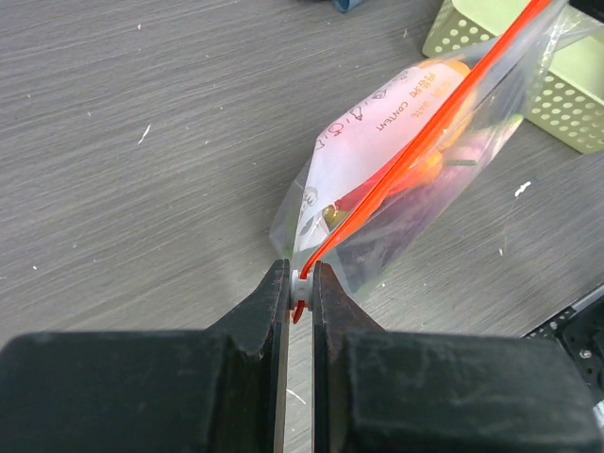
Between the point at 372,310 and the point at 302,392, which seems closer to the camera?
the point at 302,392

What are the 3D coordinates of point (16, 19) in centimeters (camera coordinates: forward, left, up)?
(36.5, 28.4, 20.8)

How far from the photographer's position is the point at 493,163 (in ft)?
1.51

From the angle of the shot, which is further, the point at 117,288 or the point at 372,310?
the point at 372,310

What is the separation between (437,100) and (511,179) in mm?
298

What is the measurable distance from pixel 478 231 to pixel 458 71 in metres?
0.25

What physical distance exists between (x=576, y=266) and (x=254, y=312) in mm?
510

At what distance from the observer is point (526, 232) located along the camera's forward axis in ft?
1.48

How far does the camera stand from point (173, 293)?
34.9 centimetres

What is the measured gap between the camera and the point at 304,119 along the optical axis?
414 mm

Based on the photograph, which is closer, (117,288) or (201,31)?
(117,288)

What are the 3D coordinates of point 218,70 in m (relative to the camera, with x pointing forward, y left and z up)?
(0.402, 0.091, 0.172)

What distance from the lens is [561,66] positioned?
513mm

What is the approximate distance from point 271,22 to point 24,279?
1.213ft

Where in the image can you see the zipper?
(415, 146)

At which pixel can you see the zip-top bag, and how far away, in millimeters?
[368,123], 225 millimeters

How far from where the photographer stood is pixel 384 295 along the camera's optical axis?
39.5 cm

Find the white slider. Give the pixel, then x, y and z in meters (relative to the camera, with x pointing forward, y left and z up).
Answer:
(299, 283), at (0.137, 0.001, -0.020)

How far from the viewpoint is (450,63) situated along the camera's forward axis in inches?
9.20

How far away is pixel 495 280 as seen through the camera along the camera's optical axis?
429mm
